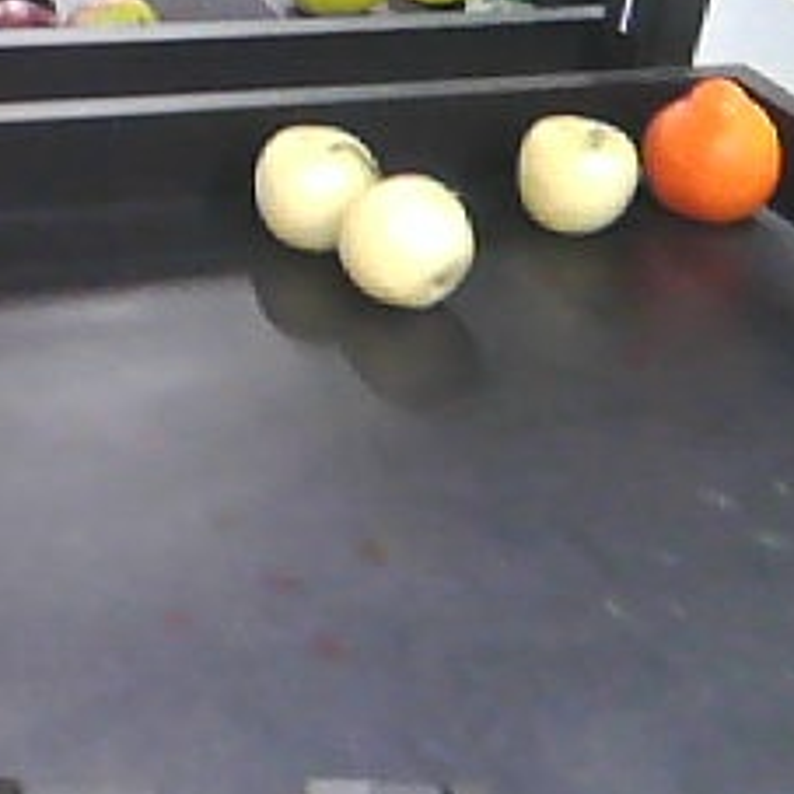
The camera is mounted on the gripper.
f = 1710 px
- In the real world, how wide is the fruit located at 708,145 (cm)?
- Maybe 9.4 centimeters.
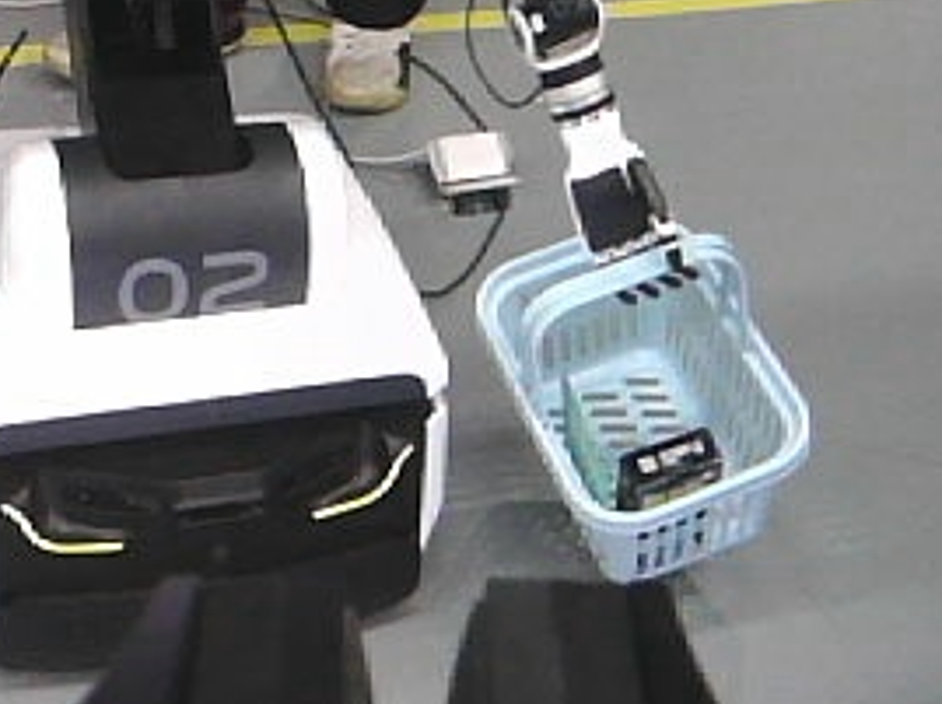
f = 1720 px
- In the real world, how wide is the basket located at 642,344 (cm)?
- Maybe 22.7 centimeters.
